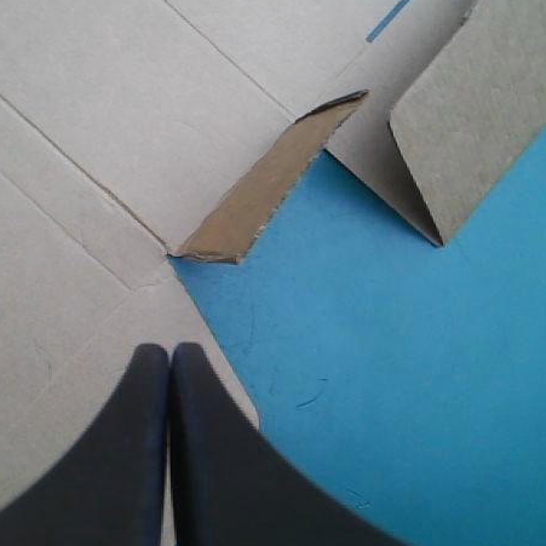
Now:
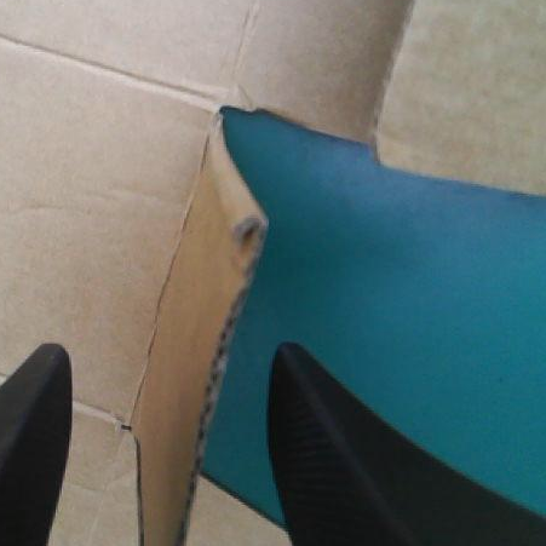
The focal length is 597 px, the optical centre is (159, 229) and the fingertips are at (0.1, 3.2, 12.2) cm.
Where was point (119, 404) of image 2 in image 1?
[173, 241]
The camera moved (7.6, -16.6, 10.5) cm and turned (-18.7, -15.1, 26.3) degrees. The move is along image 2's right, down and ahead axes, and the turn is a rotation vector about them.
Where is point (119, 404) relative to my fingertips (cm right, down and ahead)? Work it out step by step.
Match in image 1: (173, 241)
Lens distortion: small
Without the rotation = (173, 241) rotated by (18.7, 15.1, -26.3) degrees = (293, -4)
Shift in y = -4 - 404 = -408 px
Pixels from centre = -4 - 229 = -233 px
Depth = (focal length * move down - pixels from centre * move ahead) / shift = (597 * (-16.6) - (-233) * 10.5) / (-408) = (-9910.2 - (-2446.5)) / (-408) = -7463.7 / (-408) = 18.3 cm
Right of the camera = (x - centre x) * depth / focal length = (119 - 159) * 18.3 / 597 = -1.2 cm
Down from the camera = (y - centre y) * depth / focal length = (404 - 229) * 18.3 / 597 = 5.4 cm
From the fingertips = (right, down, depth) - fingertips = (-1.2, 5.4, 18.3) - (0.1, 3.2, 12.2) = (-1.3, 2.2, 6.1) cm
Between the fingers? no
